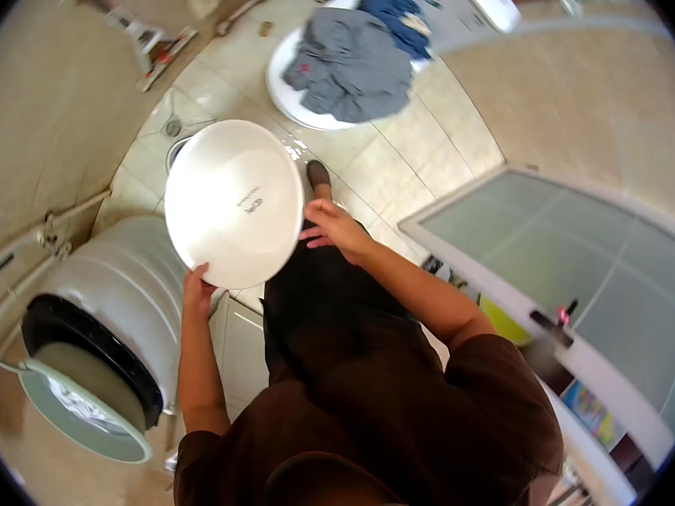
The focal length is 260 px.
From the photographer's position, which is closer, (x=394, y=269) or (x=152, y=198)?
(x=394, y=269)

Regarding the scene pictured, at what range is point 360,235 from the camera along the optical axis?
402mm

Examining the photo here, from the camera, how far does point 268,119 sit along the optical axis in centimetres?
97.3

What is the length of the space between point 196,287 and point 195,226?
149 millimetres

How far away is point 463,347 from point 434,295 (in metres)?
0.102

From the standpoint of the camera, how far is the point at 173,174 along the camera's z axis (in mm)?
482

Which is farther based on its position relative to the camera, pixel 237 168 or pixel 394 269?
pixel 237 168

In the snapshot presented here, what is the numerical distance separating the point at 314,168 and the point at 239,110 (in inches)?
17.01

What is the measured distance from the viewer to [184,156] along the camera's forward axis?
1.537 ft

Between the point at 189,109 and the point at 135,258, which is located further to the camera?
the point at 189,109

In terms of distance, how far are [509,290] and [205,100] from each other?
1.348 m

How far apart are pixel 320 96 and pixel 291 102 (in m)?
0.086

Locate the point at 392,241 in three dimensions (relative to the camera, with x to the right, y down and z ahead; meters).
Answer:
(0.300, -0.063, 1.385)

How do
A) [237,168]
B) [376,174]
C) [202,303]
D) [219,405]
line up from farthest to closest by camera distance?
[376,174], [237,168], [202,303], [219,405]

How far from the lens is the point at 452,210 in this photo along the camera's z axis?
1.144 metres

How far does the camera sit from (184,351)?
0.412m

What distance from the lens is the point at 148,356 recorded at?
0.490m

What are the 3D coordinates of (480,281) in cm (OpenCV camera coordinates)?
(47.4, 10.1, 76.8)

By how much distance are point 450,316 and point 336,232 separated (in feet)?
0.719

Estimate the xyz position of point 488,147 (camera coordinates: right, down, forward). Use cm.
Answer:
(92.6, -62.5, 128.5)

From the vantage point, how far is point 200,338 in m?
0.432

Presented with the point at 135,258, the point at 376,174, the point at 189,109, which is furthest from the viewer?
the point at 376,174

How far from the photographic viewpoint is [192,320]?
441mm
